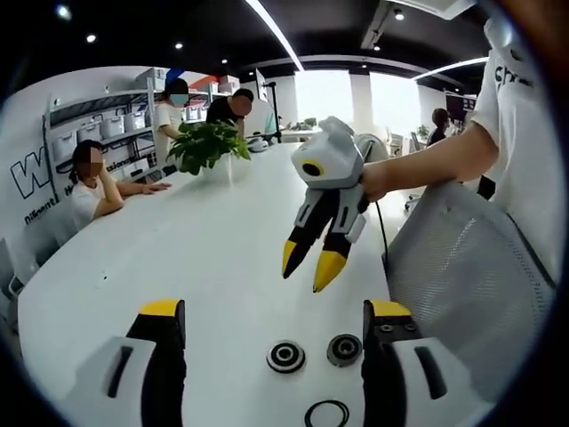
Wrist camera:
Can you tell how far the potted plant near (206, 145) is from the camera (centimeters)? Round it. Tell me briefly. Measured from the camera, the potted plant near (206, 145) is 70 cm away.
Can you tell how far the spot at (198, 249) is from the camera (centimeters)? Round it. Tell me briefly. Measured from the camera, the spot at (198, 249) is 39 cm away.
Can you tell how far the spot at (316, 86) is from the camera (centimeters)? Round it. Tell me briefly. Measured from the camera, the spot at (316, 86) is 453 cm away.
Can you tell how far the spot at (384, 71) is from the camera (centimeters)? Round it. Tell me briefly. Measured from the camera, the spot at (384, 71) is 370 cm away.
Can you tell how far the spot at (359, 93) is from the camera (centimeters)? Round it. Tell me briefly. Measured from the camera, the spot at (359, 93) is 434 cm away.
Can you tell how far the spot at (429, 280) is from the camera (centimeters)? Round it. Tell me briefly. Measured from the camera, the spot at (429, 280) is 20 cm away.
